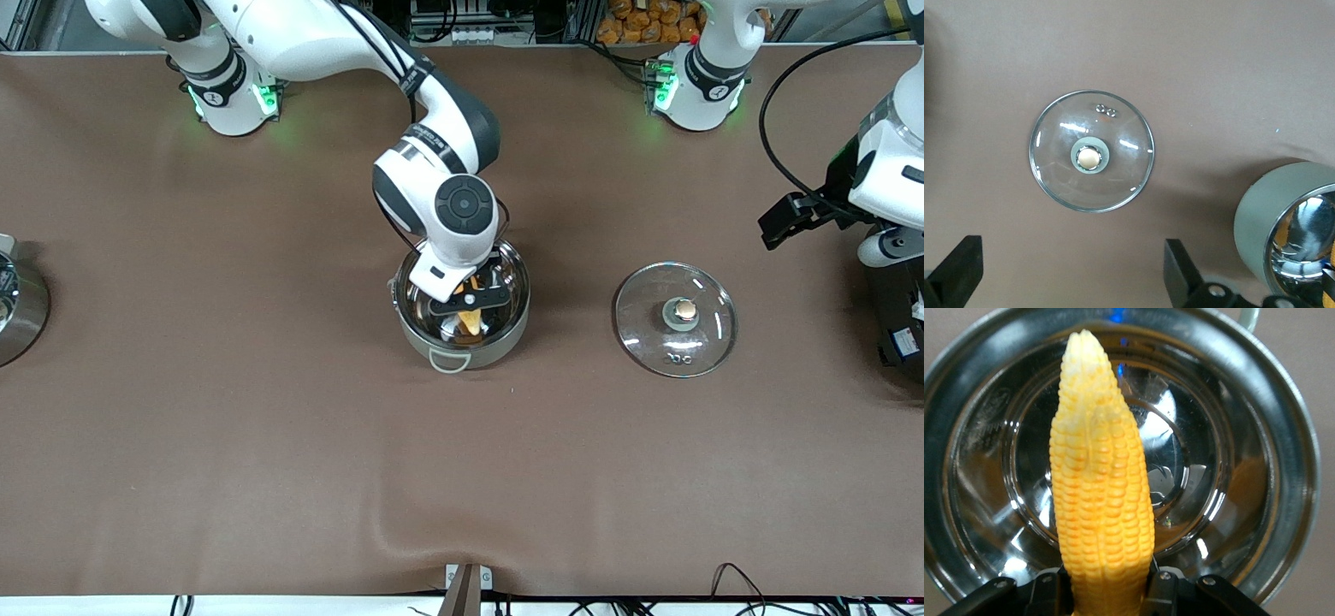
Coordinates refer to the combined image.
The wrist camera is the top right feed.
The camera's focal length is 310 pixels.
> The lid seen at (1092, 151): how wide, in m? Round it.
0.24m
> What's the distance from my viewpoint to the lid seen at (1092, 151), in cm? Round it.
55cm
